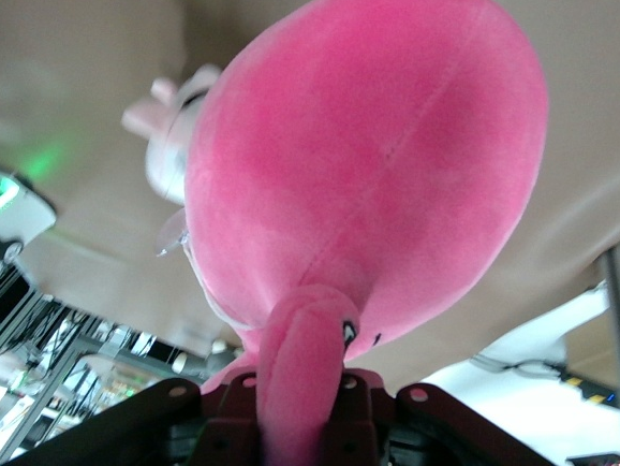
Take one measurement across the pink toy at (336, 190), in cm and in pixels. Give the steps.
Physical size ≈ 14.8 cm
Edges: (225, 316), (499, 8)
Apparent size = √((499 − 225)² + (316 − 8)²) = 412 px
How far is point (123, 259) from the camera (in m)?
1.00
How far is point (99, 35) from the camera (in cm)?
49.0
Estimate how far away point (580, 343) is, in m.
0.70
